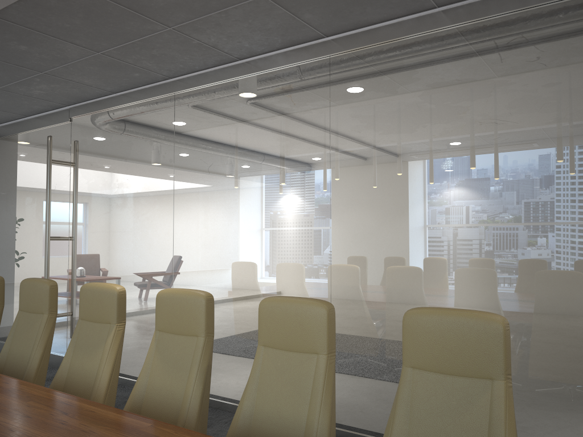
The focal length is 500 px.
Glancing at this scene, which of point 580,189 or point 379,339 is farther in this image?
point 379,339

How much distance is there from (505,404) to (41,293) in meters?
3.28

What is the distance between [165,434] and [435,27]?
3.45 meters

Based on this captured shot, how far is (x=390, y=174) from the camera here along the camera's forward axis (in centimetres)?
414

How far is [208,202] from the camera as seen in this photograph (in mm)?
5290

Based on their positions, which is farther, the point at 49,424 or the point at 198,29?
the point at 198,29

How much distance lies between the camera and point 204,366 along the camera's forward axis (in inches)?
110

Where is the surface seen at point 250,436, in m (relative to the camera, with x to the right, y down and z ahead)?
(-0.20, 1.07, 2.47)

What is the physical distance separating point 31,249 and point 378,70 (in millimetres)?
5632

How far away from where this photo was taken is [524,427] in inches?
138

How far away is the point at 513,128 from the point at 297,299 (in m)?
2.19

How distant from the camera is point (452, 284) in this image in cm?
383

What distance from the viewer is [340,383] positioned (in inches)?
171

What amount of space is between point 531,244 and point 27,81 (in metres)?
5.45

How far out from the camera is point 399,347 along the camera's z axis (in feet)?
13.3

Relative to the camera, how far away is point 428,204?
3953 mm

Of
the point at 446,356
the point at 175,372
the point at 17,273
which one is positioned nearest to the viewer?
the point at 446,356

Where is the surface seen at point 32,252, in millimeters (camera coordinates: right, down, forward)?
(-3689, 483, 7197)

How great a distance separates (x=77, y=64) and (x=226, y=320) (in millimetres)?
3022

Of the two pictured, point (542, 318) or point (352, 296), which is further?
point (352, 296)

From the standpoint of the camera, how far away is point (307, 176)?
4.61 meters

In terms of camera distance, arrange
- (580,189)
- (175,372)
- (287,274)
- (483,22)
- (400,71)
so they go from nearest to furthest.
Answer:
(175,372), (580,189), (483,22), (400,71), (287,274)

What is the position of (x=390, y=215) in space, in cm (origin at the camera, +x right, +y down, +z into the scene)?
(81, -3, 413)
